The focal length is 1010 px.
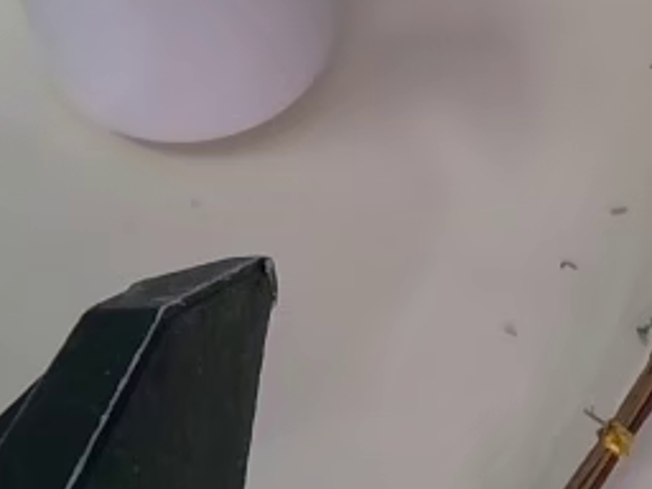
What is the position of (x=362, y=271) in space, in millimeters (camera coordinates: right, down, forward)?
(10, 7, 268)

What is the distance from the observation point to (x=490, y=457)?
0.245 metres

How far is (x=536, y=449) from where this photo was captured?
245mm

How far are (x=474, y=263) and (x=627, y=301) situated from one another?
42 millimetres

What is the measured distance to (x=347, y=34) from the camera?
0.981ft

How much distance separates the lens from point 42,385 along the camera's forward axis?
0.245 feet

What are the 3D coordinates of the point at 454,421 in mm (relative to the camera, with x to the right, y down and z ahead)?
(32, 43, 249)

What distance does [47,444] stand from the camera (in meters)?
0.069

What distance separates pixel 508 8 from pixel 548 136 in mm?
47

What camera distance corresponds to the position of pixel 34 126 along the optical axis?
289mm

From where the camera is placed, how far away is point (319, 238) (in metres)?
0.272

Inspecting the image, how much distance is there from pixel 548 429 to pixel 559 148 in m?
0.081

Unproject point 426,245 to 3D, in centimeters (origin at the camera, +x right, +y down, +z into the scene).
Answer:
(2.7, 0.0, 27.0)

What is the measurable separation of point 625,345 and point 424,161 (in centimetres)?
7.5

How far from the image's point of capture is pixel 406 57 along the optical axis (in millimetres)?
296

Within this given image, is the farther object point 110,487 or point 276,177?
point 276,177

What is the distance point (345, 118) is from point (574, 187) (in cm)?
6.7

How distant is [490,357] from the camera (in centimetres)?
25.6

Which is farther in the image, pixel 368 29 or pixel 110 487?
pixel 368 29

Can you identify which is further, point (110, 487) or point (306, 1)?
point (306, 1)
